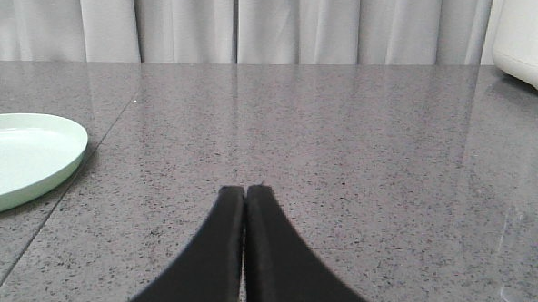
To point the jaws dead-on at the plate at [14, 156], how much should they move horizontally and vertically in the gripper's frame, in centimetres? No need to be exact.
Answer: 22 to the left, 13 down
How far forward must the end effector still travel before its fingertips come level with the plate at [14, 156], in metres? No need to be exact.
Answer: 0.28
